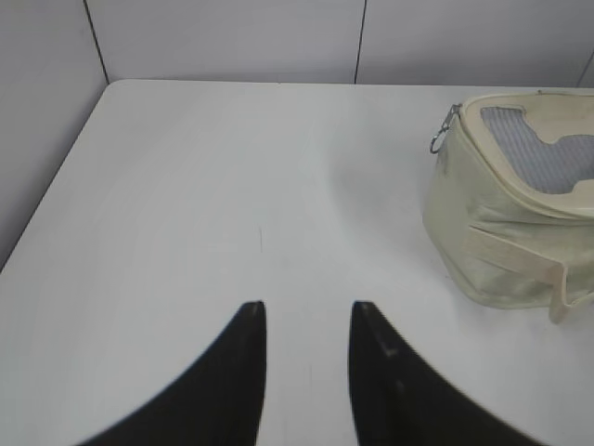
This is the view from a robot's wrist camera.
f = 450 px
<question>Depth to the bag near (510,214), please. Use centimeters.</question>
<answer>I'd estimate 29.5 centimeters.</answer>
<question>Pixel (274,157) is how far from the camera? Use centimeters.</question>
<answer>It's about 50.8 centimeters away.</answer>
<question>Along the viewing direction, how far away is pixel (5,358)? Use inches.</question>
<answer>It's about 13.0 inches away.</answer>
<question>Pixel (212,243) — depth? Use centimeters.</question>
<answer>Its depth is about 41.5 centimeters.</answer>
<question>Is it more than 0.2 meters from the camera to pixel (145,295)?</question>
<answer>yes</answer>
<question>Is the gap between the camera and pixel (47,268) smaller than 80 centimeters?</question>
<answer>yes</answer>
